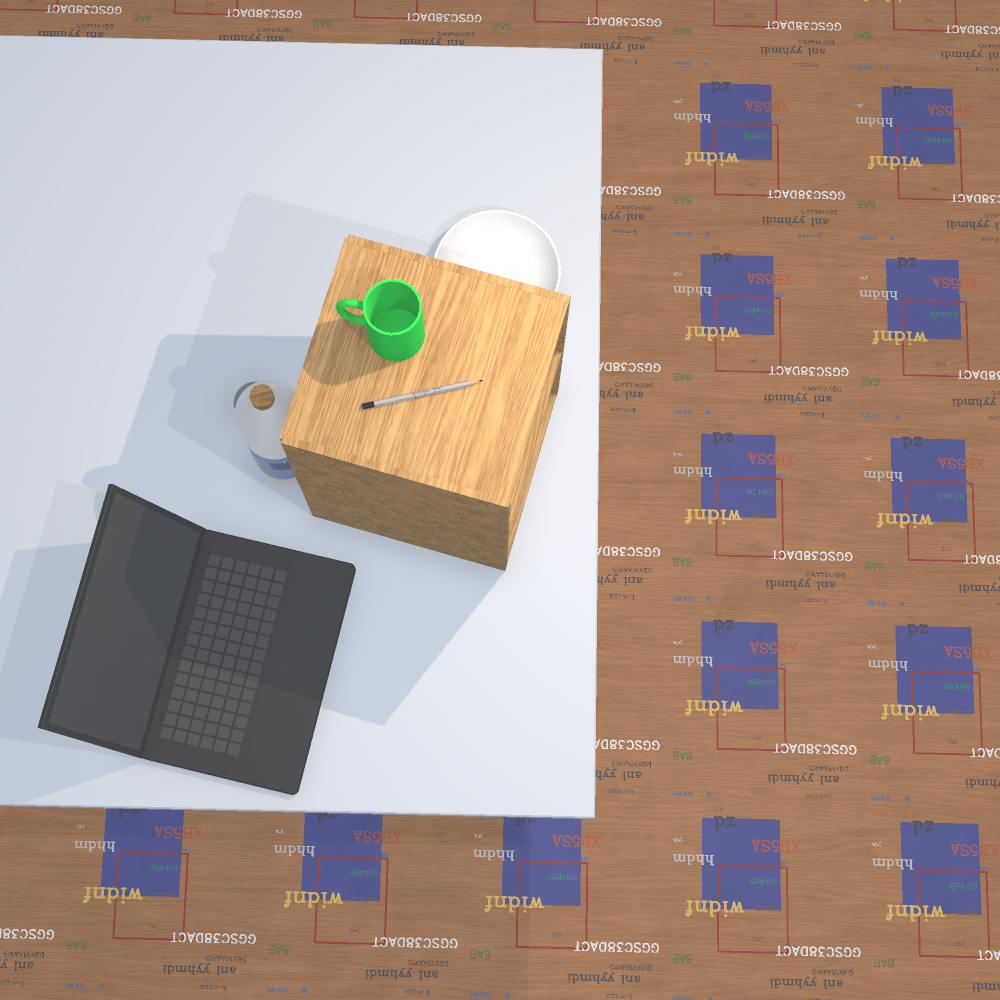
1. Is the point at <30, 664> more distant from the camera than 6 metres?
A) No B) Yes
A
2. Where along the depth axis is the point at <291, 421>, counting from the camera?
A) 1.41 metres B) 2.21 metres
B
3. distance from the pencil seen at <419, 394> to the mug seen at <389, 319>?
A) 0.06 metres B) 0.25 metres C) 0.16 metres D) 0.10 metres
D
4. Range to the mug seen at <389, 319>?
A) 3.26 metres B) 2.23 metres
B
5. Between the bottle seen at <265, 427> and the laptop seen at <197, 647>, how far is it?
A) 1.40 metres B) 0.37 metres C) 0.72 metres
B
6. Would you say the bottle seen at <265, 427> sits under 1 metre away from the camera?
A) No B) Yes
A
7. Has the pencil seen at <419, 394> got more than 1 metre of space between it and the camera?
A) Yes B) No
A
8. The point at <88, 571> vs the point at <264, 816>: is the first one nearer the camera?
A) No B) Yes
B
